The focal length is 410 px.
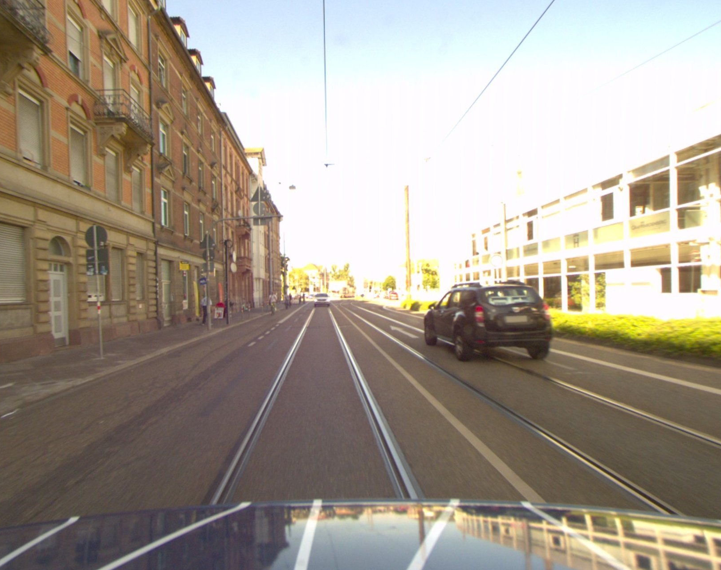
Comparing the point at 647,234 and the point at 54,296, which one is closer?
the point at 54,296

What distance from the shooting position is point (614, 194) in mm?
21660

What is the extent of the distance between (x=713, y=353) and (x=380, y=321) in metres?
14.0

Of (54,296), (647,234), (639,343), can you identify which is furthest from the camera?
(647,234)

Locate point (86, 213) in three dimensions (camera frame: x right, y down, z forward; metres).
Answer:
(-8.88, -2.30, 12.22)

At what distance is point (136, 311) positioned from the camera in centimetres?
1532

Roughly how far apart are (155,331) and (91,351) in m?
5.43

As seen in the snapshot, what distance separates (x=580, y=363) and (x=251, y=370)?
6.96m

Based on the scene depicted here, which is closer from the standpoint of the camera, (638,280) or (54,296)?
(54,296)

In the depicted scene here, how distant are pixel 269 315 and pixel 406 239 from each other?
18.9m

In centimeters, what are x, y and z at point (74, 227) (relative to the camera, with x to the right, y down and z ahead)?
(-881, -176, 1156)

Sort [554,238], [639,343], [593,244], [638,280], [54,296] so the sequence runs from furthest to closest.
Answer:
[554,238] > [593,244] > [638,280] > [54,296] > [639,343]

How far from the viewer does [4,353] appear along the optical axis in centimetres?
854

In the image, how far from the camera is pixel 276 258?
214ft

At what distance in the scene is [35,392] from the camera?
670 cm

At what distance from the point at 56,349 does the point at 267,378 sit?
774 cm

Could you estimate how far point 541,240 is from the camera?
78.7ft

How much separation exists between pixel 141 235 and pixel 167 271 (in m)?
3.74

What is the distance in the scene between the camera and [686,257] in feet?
59.6

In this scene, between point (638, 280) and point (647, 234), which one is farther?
point (638, 280)

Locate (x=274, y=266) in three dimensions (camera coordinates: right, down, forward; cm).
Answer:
(-1374, -272, 6118)

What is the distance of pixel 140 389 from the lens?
281 inches

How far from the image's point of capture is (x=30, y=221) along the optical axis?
9.69m
